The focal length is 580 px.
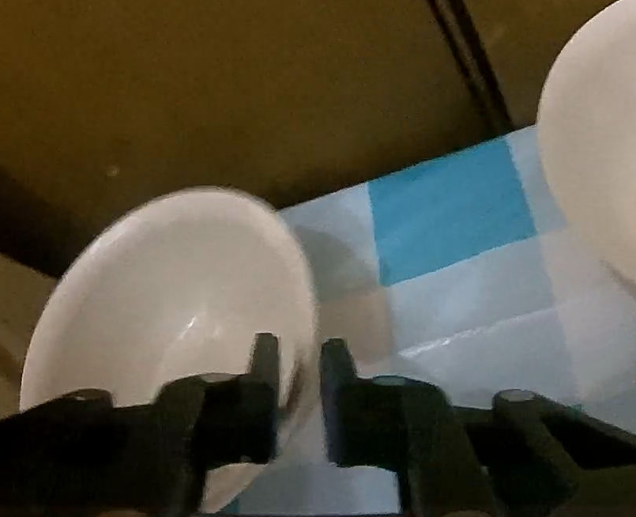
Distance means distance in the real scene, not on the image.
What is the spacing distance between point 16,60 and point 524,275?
18.7 centimetres

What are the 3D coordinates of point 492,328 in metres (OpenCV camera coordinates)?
(0.053, 0.022, 0.174)

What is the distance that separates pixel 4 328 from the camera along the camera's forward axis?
0.229 m

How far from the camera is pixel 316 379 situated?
0.468 feet

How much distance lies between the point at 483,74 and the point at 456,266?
6.7 centimetres

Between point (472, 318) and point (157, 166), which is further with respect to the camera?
point (157, 166)

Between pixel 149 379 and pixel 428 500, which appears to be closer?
pixel 428 500

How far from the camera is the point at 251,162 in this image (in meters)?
0.229

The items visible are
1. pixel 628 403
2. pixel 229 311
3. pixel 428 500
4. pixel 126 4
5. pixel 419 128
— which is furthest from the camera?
pixel 419 128

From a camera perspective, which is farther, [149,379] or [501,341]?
[149,379]

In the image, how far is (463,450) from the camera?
2.99 inches

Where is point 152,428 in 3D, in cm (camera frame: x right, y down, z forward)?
(-2.3, 2.4, 8.0)

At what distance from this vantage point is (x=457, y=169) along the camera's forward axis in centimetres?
21.0

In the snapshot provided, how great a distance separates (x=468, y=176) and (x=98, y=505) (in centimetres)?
17.5

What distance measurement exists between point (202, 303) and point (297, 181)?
69mm

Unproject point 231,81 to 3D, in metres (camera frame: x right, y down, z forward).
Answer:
(-0.030, -0.061, 0.196)

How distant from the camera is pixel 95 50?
0.598 feet

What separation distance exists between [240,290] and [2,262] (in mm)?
125

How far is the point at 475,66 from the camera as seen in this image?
0.192 m

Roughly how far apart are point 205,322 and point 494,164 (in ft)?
0.376

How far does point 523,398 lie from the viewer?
3.62 inches

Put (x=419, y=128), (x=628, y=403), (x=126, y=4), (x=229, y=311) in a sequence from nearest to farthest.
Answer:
1. (x=628, y=403)
2. (x=126, y=4)
3. (x=229, y=311)
4. (x=419, y=128)

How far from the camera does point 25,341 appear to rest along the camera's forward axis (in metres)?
0.237
